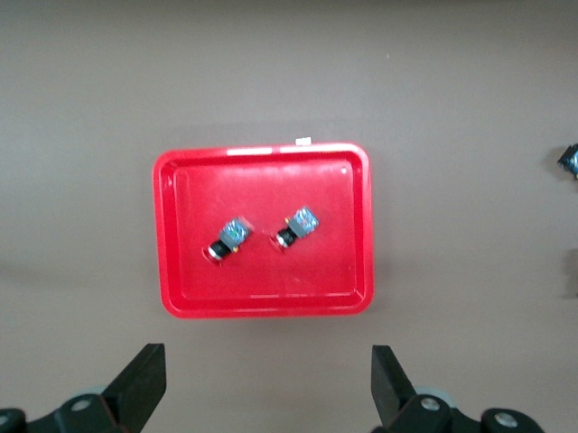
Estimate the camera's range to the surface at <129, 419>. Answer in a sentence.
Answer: I'd say 4.6 inches.
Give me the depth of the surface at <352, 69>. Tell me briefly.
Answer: 21.0 inches or so.
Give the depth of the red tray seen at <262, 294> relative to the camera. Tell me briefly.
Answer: Looks like 22.5 inches.
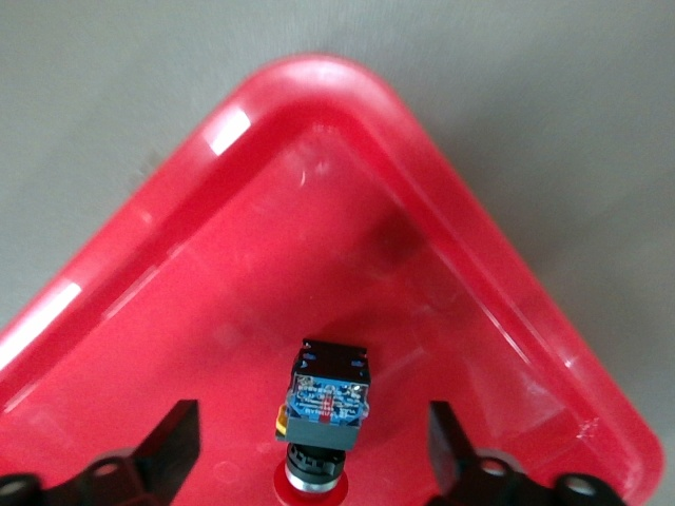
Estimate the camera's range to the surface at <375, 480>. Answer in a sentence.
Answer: I'd say 9.1 inches.
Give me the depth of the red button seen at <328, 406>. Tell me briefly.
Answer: 6.9 inches or so.
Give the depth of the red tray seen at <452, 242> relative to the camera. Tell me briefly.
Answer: Looks like 6.4 inches.
